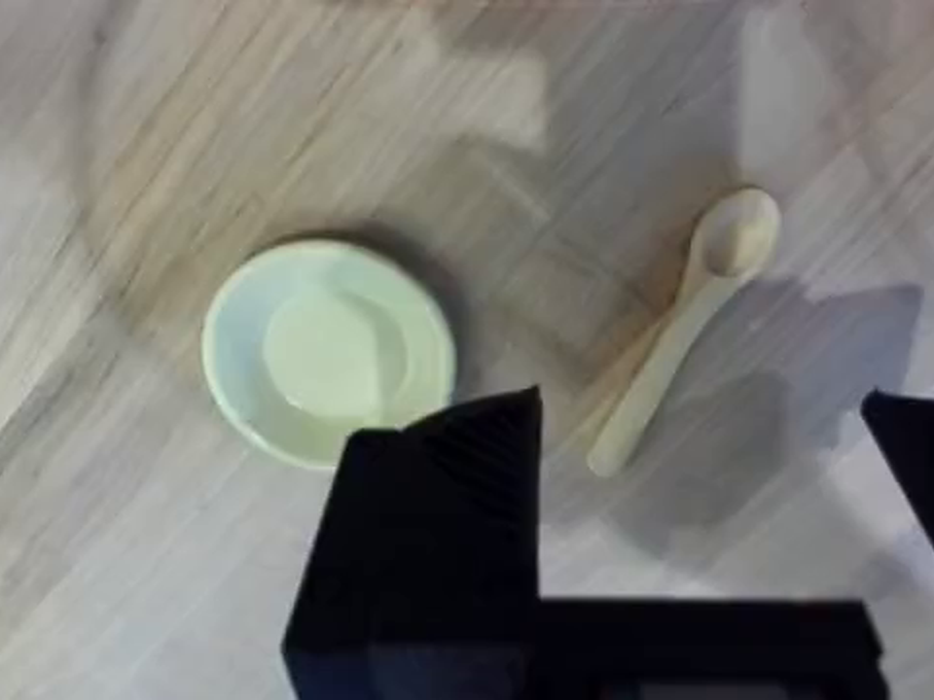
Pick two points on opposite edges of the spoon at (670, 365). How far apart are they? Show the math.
Physical size ≈ 10.7 cm
Edges: (618, 471), (758, 191)
Apparent size = √((758 - 618)² + (471 - 191)²) = 313 px
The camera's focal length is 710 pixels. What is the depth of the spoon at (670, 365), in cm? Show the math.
Depth = focal length · physical size / apparent size = 710 · 10.7 / 313 = 24.3 cm
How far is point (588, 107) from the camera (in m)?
0.214
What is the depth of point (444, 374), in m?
0.234
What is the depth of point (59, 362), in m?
0.235
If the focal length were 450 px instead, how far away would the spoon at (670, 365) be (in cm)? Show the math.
Depth = focal length · physical size / apparent size = 450 · 10.7 / 313 = 15.4 cm
